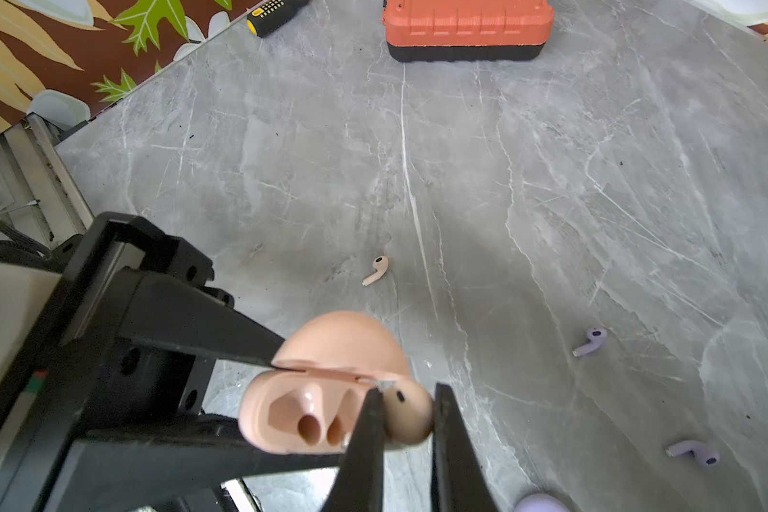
Which way do you tap the lavender earbud @ (707, 457), left or right in this view, to open the gap between it and the lid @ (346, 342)? Answer: right
Which of the lid or the lavender earbud @ (707, 457) would come nearer the other if slid leftward in the camera's view? Answer: the lavender earbud
Does `assert z(the lid) <= z(the lavender earbud @ (707, 457))` pass, with z the distance along the camera's optical axis? Answer: yes
Cutting a taut straight cable from the camera to each object, which object, the lavender earbud @ (707, 457) or the lid, gets the shorter cable? Answer: the lid
